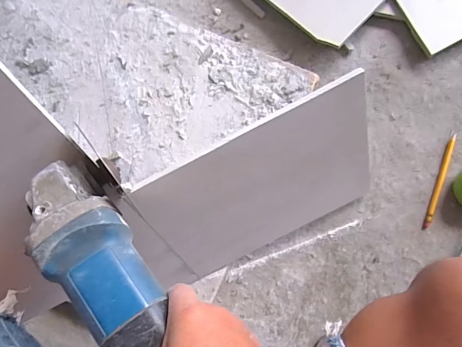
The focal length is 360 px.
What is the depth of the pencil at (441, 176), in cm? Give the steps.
Opposite edges: (454, 134), (425, 229)
Real span across the view ≈ 14.8 cm
Span in pixels = √((454 − 425)² + (229 − 134)²) = 99 px
Depth = focal length × real span ÷ span in pixels = 360 × 14.8 ÷ 99 = 53.8 cm
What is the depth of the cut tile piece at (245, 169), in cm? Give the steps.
Opposite edges: (136, 246), (366, 124)
Real span across the view ≈ 33.6 cm
Span in pixels = √((366 − 136)² + (246 − 124)²) = 260 px
Depth = focal length × real span ÷ span in pixels = 360 × 33.6 ÷ 260 = 46.5 cm
